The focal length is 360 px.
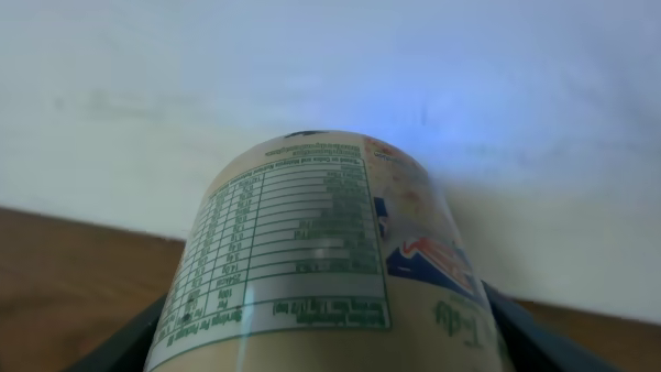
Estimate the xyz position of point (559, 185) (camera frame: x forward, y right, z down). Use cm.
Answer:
(20.2, 12.8, 0.0)

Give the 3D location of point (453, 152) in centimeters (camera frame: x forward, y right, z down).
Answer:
(20.0, 6.8, -1.9)

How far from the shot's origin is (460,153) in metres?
0.200

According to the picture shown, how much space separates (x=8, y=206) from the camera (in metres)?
0.346

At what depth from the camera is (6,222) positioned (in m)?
0.341

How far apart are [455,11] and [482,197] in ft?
0.373

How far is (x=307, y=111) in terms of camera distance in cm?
19.9

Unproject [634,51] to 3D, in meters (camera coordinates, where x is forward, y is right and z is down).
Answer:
(0.147, 0.123, -0.055)

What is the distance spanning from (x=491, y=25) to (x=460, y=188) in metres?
0.097

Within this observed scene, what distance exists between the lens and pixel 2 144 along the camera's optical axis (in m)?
0.272

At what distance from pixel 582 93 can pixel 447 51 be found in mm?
64

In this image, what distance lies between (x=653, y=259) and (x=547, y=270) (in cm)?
5.8

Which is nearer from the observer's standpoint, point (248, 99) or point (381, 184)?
point (381, 184)

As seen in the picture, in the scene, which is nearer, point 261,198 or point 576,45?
point 261,198

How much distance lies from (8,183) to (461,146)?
0.384 metres

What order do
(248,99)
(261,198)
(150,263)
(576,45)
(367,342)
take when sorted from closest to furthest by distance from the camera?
(367,342) < (261,198) < (576,45) < (248,99) < (150,263)

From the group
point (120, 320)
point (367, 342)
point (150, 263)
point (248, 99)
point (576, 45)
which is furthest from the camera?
point (150, 263)

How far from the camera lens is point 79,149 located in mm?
260

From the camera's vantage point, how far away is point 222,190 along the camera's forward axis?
0.083 meters

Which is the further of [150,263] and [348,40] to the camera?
[150,263]

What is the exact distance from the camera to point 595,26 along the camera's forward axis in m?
0.143

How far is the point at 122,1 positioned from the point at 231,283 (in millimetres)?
176

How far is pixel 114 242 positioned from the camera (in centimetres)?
32.5
